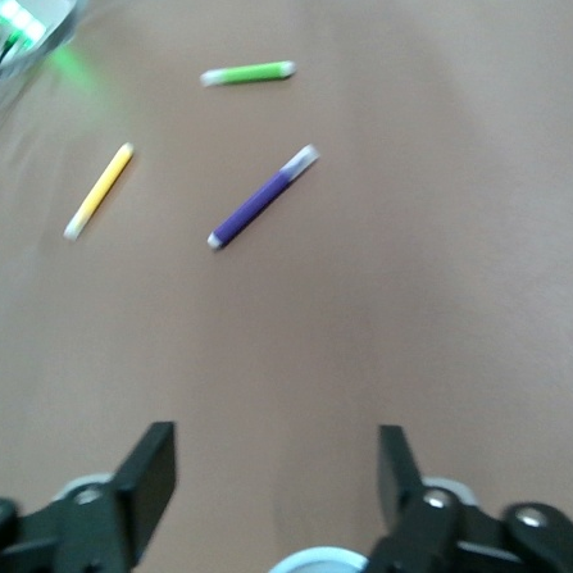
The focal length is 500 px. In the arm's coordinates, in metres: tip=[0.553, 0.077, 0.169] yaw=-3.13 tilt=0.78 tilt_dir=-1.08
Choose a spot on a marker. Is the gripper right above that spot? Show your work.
Marker: at (274, 187)
Going straight down, the gripper lands at: (415, 501)
Offset right in the image ≈ -0.098 m
Offset up in the image ≈ 0.277 m
Image right, in the arm's axes = (cos(yaw), sin(yaw)) = (cos(-3.13), sin(-3.13)) = (-1.000, -0.012)
Image up, in the arm's axes = (-sin(yaw), cos(yaw)) = (0.012, -1.000)
Move = offset right × image right + offset up × image up = -0.098 × (-1.000, -0.012) + 0.277 × (0.012, -1.000) = (0.101, -0.276) m
New position = tip + move = (0.553, 0.077) + (0.101, -0.276) = (0.654, -0.199) m
Length of the move = √(0.101² + (-0.276)²) = 0.294 m
Lined up (within 0.02 m)? 0.294 ≥ 0.02, so no
